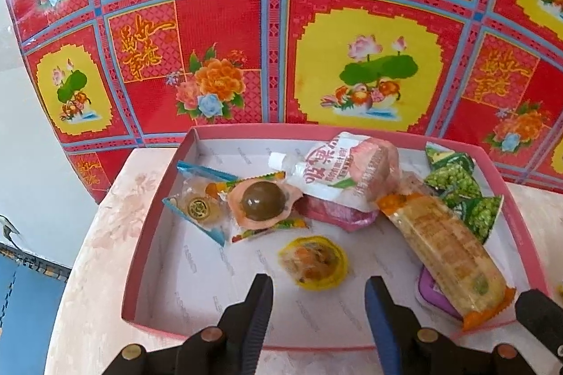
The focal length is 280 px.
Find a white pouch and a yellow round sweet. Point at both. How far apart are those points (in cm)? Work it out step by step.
White pouch: at (341, 169), depth ≈ 20.0 cm
Yellow round sweet: at (314, 261), depth ≈ 15.8 cm
Offset in the image plane ≈ 6.2 cm
Depth offset = 20.0 - 15.8 = 4.2 cm
Distance = √(offset in the image plane² + depth offset²) = √(6.2² + 4.2²) = 7.5 cm
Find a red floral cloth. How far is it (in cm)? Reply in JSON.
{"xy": [328, 16], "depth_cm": 16.1}
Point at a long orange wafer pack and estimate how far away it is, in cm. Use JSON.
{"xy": [449, 246], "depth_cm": 15.5}
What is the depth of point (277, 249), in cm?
19.0
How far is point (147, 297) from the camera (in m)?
0.145
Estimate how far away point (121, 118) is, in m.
0.219
